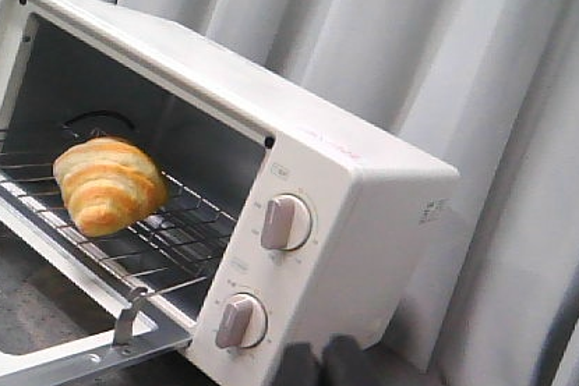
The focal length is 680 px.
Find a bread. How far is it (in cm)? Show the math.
Position in the image: (112, 186)
Opposite edges: (65, 201), (153, 162)
Apparent size = sqrt((153 - 65)^2 + (201 - 162)^2) = 96 px
Physical size ≈ 7.0 cm
Depth = focal length * physical size / apparent size = 680 * 7.0 / 96 = 49.6 cm
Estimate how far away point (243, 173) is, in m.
0.680
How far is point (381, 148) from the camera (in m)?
0.515
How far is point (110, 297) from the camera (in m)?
0.487
